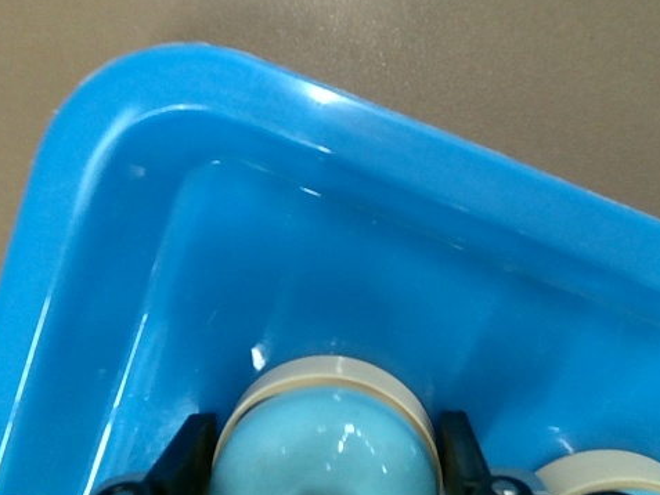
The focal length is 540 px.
Q: Could you estimate how far the light-blue bell at (325, 459) is from the camera in cm? Tell me briefly.
A: The depth is 12.1 cm.
Q: How far is the light-blue bell at (325, 459) located from the spot at (498, 90) in cm? Tell me briefly.
A: Looks like 10.3 cm.
Q: Is it the spot at (14, 259) or the spot at (273, 167) that's farther from the camera? Tell me briefly.
A: The spot at (273, 167) is further away.
Q: Which one's nearer, the spot at (437, 177) or the spot at (208, 473)? Tell me briefly.
A: The spot at (437, 177) is nearer.
